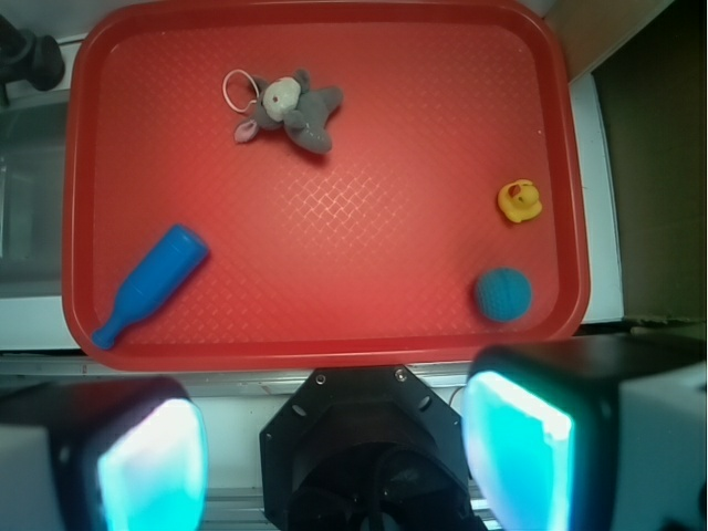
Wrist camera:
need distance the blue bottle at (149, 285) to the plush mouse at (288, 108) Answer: 15.7cm
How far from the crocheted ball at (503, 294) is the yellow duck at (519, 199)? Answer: 7.8cm
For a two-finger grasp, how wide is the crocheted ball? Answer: 4.0cm
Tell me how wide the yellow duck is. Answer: 3.2cm
